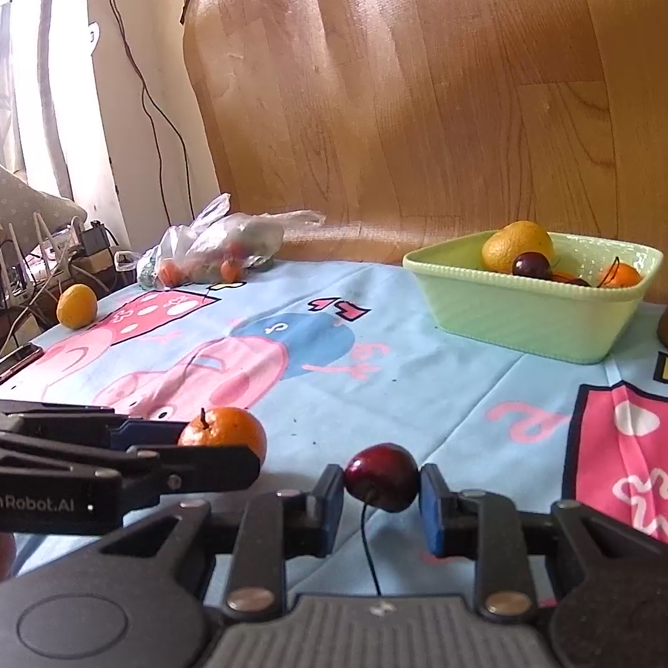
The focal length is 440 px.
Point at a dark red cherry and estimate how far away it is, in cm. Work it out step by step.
Location: (382, 476)
Endpoints: (373, 507), (394, 443)
Size in the image = sqrt((394 - 373)^2 + (507 - 443)^2) = 67 px
Actual size: about 2.2 cm
Depth = focal length * actual size / size in the image = 440 * 2.2 / 67 = 14.4 cm
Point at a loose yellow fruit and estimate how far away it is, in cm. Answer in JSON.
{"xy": [76, 306], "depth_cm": 49.4}
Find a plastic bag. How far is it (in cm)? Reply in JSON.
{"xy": [220, 242], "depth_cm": 53.2}
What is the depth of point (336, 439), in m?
0.221
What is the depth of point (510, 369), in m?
0.255
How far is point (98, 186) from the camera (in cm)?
75.6
